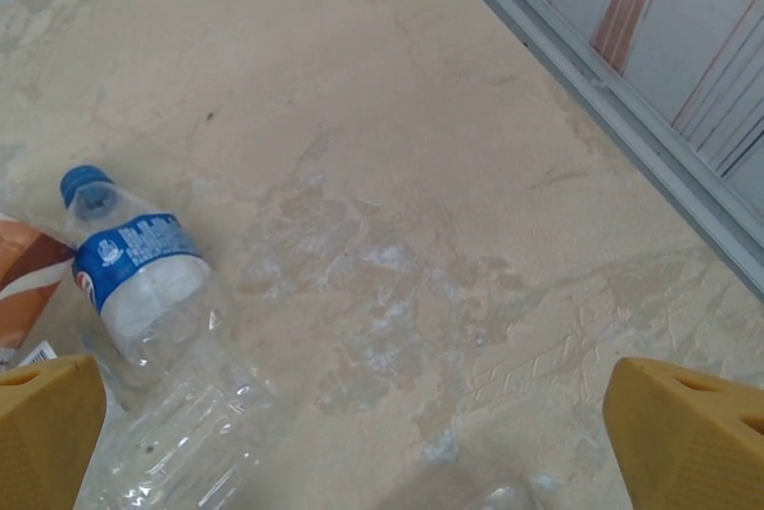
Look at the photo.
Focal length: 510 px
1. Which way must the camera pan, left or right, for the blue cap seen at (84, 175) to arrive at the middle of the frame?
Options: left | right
left
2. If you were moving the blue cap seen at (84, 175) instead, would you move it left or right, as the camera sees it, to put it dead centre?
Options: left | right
right
